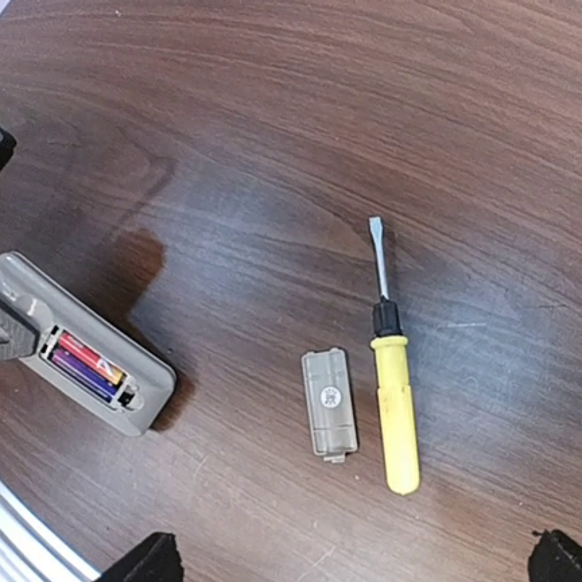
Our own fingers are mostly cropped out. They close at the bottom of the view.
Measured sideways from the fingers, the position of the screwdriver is 18mm to the right.
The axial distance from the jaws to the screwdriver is 144mm.
